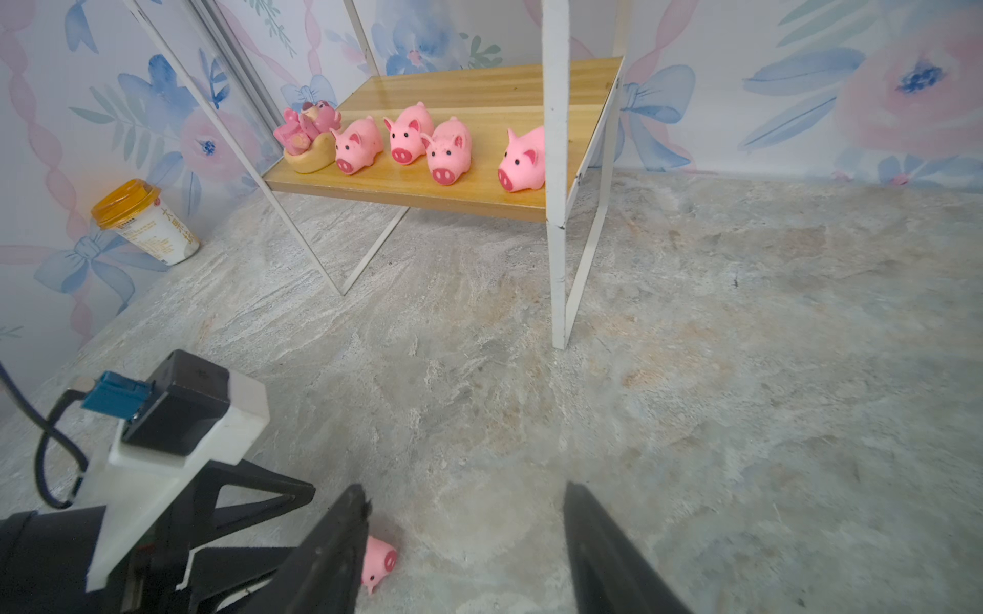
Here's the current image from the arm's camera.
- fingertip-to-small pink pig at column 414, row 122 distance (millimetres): 258
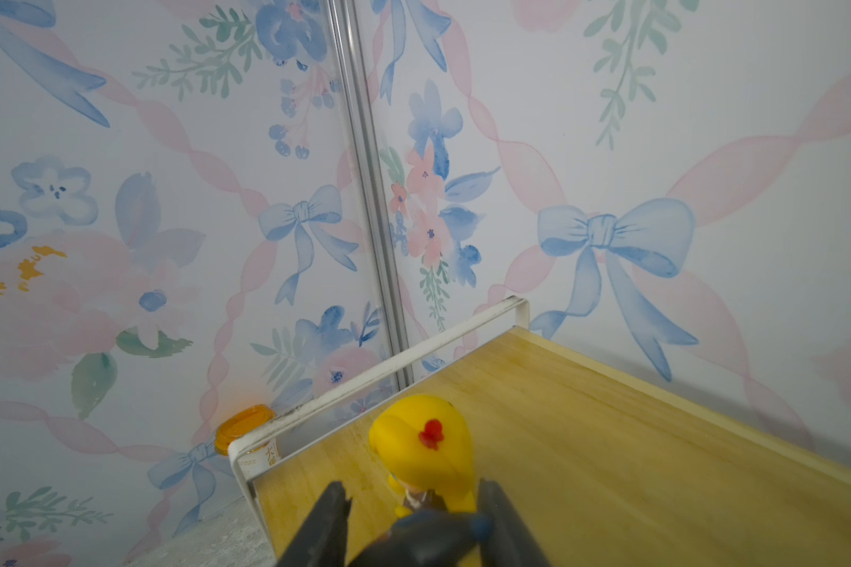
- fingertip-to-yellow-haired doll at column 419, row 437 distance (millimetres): 22
